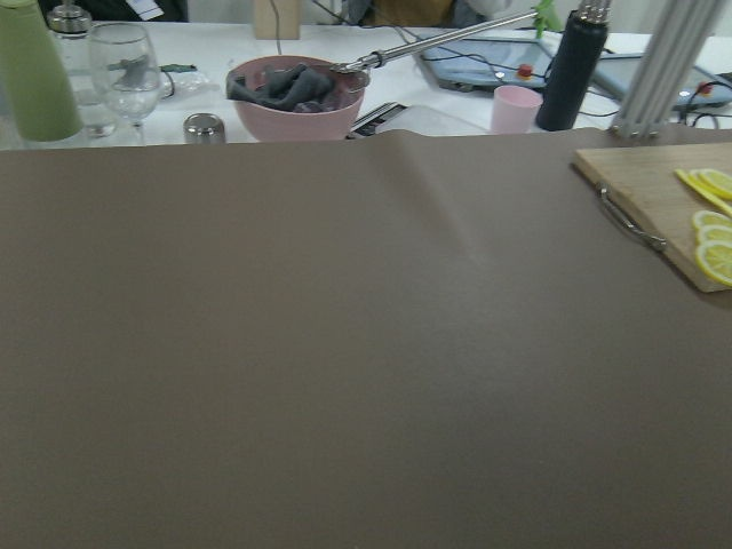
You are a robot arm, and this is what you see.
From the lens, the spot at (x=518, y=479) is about 355 mm away.
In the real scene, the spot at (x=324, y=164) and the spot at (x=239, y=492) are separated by 380 mm, point to point.
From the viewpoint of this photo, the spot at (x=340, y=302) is 452 mm away.
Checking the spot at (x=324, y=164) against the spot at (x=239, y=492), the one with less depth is the spot at (x=239, y=492).
